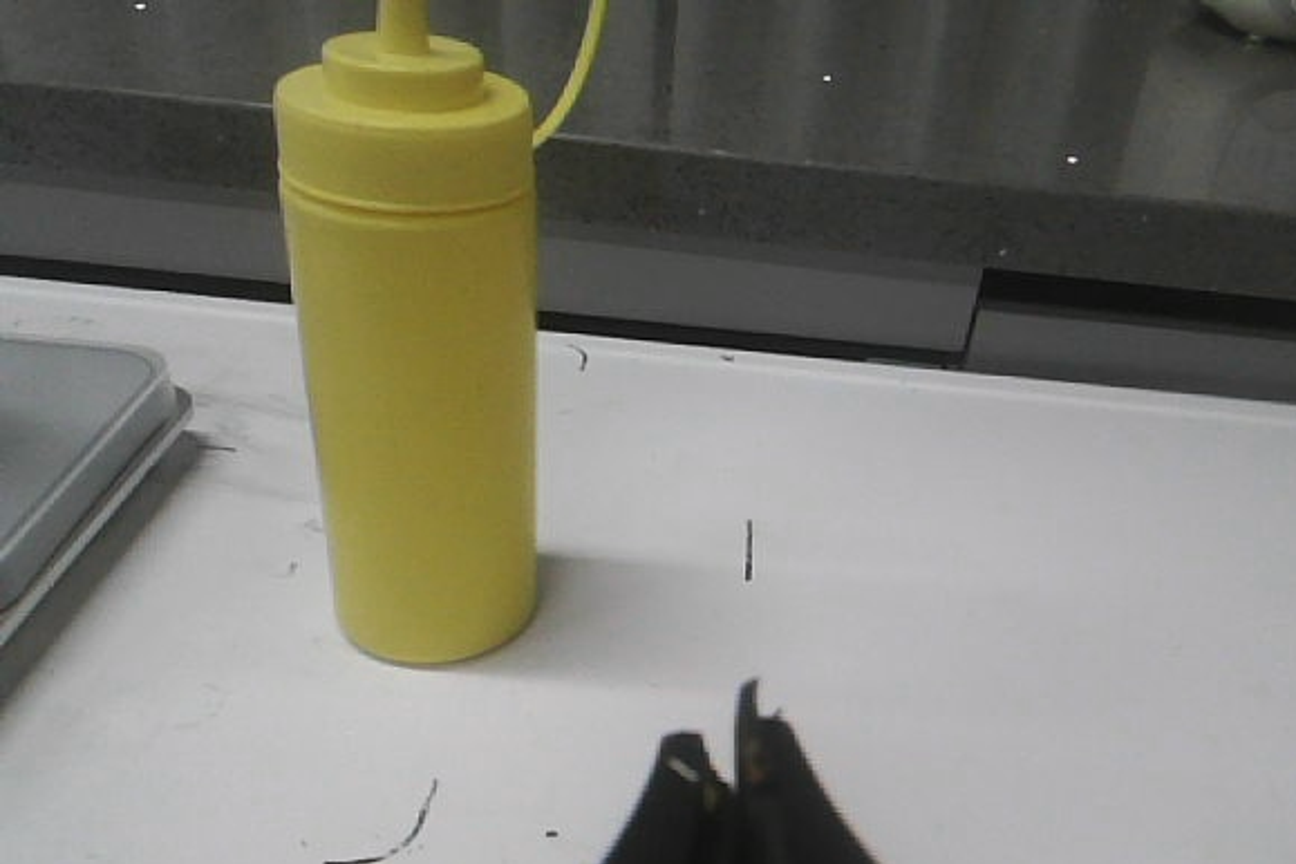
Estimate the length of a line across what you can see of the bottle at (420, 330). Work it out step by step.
Real span: about 6.0 cm
Edge pixels: (300, 338), (534, 324)
Span in the image = sqrt((534 - 300)^2 + (338 - 324)^2) = 234 px
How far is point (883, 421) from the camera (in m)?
0.50
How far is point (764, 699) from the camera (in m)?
0.34
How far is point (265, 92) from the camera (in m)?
0.50
